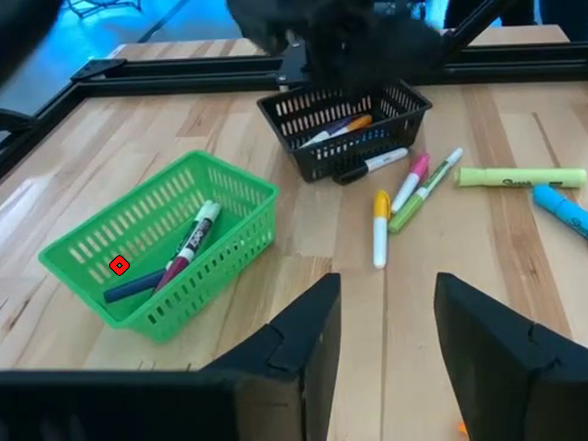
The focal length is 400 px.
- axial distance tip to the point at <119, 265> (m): 0.21
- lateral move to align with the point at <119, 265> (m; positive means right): -0.21
